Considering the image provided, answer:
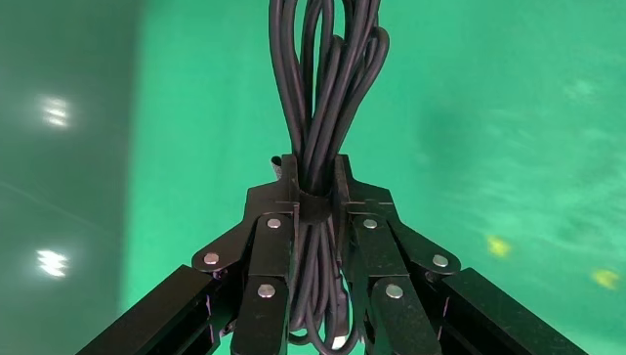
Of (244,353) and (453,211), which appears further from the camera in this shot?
(453,211)

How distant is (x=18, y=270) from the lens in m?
0.529

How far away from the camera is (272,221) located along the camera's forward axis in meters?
0.123

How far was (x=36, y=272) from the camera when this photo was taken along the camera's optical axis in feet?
1.690

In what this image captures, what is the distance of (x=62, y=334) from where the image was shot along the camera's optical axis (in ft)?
1.717

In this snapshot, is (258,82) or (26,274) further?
(26,274)

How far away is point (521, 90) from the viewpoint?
10.96 inches

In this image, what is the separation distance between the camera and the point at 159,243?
425 mm

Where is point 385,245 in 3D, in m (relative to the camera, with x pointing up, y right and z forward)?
(-0.018, 0.019, 0.113)

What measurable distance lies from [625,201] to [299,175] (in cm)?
23.0

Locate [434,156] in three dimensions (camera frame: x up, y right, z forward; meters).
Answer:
(0.015, 0.086, 0.308)

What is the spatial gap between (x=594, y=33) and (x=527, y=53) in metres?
0.036

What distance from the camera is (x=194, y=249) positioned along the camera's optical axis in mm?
411

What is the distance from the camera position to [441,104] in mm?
298

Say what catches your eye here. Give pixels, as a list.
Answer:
- cable [322, 68]

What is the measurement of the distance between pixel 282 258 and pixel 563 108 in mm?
242

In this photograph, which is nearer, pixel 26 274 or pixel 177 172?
pixel 177 172

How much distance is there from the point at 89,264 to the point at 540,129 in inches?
18.30
